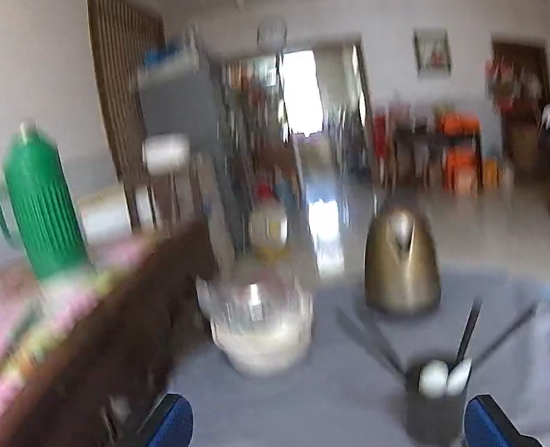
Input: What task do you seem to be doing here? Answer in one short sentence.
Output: You seem to be moving over a table with household items on it, but no particular task is clear yet.
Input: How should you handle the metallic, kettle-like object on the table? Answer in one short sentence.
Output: Keep it upright and move it slowly, as it could hold hot liquid.
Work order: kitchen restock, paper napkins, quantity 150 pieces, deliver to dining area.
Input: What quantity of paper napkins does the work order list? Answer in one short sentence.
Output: The work order lists 150 pieces of paper napkins.
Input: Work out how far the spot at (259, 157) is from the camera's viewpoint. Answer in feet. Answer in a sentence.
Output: The camera is separated from the spot at (259, 157) by 15.3 ft.
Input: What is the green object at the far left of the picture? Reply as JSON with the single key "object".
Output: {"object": "bottle or flask"}
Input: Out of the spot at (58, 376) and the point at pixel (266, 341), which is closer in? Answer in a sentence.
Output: The nearer to the camera, of the spot at (58, 376) and the point at pixel (266, 341), is the spot at (58, 376).
